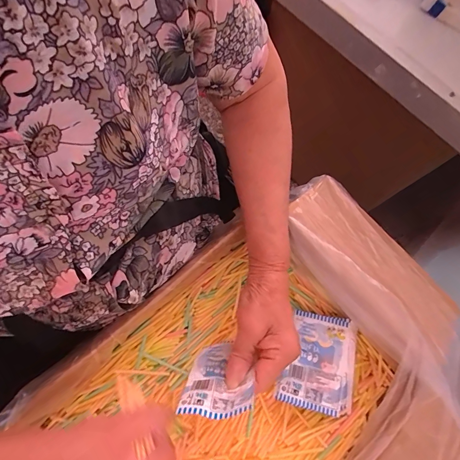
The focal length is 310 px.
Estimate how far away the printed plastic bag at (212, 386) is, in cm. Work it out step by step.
Opposite edges: (180, 396), (254, 396)
Physical size ≈ 7.0 cm
Apparent size = 254 - 180 = 74 px
Depth = focal length · physical size / apparent size = 310 · 7.0 / 74 = 29.3 cm
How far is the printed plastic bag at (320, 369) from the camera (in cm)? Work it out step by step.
Opposite edges: (327, 316), (311, 410)
Physical size ≈ 11.3 cm
Apparent size = √((327 - 311)² + (410 - 316)²) = 95 px
Depth = focal length · physical size / apparent size = 310 · 11.3 / 95 = 36.9 cm
